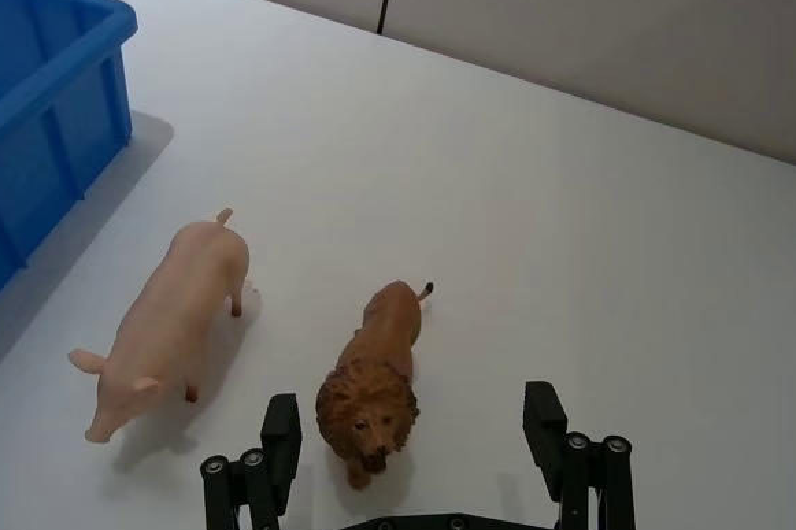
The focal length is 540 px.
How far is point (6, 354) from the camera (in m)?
0.214
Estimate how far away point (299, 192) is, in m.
0.311
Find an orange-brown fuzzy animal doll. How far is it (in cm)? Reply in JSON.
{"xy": [366, 403], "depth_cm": 17.2}
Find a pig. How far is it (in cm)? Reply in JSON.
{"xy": [156, 355], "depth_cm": 18.2}
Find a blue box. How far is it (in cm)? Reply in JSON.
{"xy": [44, 91], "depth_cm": 21.2}
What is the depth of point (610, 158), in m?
0.403
